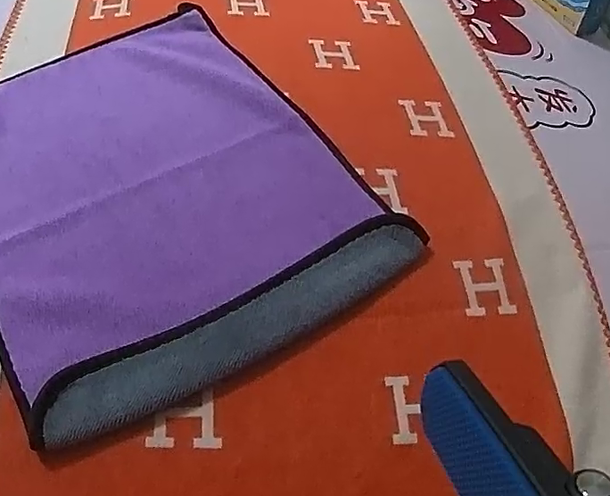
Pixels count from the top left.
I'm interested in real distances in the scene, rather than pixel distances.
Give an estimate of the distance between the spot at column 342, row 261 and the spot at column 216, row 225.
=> About 9.4 cm apart.
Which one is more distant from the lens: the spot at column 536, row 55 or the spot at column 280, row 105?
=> The spot at column 536, row 55 is further away.
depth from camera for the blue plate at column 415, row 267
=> I can't tell, because I don't see any blue plate.
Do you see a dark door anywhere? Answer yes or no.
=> no
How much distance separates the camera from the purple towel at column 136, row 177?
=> It's 40.3 cm away.
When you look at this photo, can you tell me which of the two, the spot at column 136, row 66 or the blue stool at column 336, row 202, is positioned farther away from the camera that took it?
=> No blue stool in view, so I can't say.
